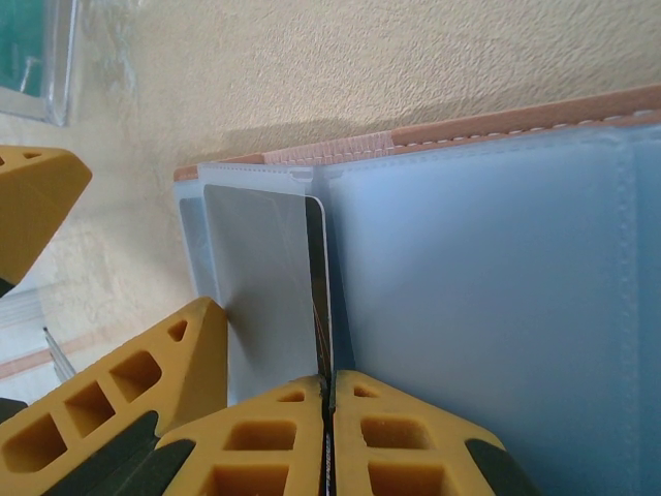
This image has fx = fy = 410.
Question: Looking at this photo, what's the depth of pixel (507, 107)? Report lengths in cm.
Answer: The distance between the lens and pixel (507, 107) is 6.4 centimetres.

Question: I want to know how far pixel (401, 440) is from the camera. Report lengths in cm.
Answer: From where the picture was taken, pixel (401, 440) is about 7.2 centimetres away.

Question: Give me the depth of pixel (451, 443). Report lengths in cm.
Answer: The depth of pixel (451, 443) is 6.2 centimetres.

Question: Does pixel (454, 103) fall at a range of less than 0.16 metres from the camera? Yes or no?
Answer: Yes

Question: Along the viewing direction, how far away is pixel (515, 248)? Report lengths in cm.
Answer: Looking through the camera, pixel (515, 248) is about 6.4 centimetres away.

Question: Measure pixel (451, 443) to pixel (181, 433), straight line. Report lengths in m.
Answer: From pixel (451, 443) to pixel (181, 433) it is 0.043 metres.

